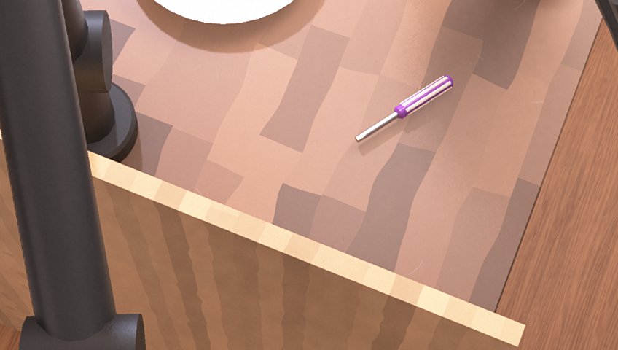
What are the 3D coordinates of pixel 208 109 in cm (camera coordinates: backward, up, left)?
(-138.3, 7.3, 11.3)

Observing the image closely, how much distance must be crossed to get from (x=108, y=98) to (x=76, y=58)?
14.0 centimetres

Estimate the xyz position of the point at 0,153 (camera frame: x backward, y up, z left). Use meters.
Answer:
(-1.137, 0.020, 0.286)

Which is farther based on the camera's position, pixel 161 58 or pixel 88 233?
pixel 161 58

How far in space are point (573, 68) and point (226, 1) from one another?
0.408 m

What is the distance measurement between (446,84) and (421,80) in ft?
0.106

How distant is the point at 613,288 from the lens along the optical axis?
85.14 inches

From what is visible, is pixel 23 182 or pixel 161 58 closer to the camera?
pixel 23 182

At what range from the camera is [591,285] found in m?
2.164

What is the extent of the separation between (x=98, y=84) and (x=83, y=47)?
42 millimetres

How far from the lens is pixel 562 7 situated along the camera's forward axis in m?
1.440

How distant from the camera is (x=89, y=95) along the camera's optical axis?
48.30 inches

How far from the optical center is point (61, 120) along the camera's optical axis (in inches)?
35.58

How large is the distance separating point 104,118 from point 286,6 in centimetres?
27.0

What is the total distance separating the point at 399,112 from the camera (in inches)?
53.98

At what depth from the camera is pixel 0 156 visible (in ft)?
3.759

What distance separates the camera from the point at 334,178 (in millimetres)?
1357

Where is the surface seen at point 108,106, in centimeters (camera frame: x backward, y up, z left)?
(-129.4, 7.2, 21.1)

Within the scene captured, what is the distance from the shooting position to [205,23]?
4.665ft

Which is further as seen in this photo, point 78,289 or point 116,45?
point 116,45

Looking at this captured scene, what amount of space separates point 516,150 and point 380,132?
0.504ft
